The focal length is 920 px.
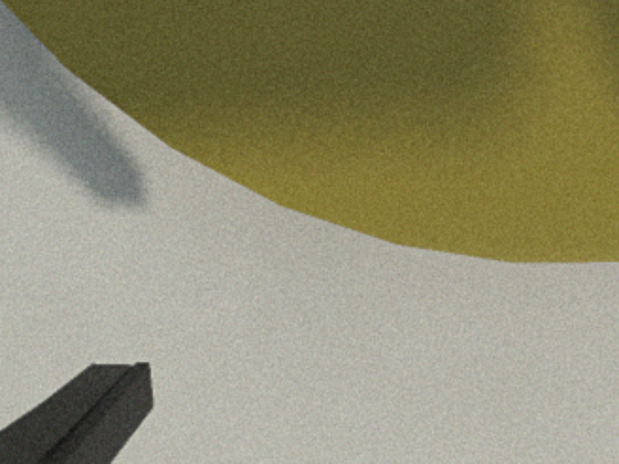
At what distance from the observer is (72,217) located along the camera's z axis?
0.201 metres

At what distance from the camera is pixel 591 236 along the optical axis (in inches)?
6.15

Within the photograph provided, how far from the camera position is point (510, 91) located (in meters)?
0.162

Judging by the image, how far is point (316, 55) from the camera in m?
0.167

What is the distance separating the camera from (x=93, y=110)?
194mm

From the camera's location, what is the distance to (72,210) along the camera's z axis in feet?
0.657

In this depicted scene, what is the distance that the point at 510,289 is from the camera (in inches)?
7.21

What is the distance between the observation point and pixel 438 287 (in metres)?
0.187

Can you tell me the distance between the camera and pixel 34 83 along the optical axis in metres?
0.195
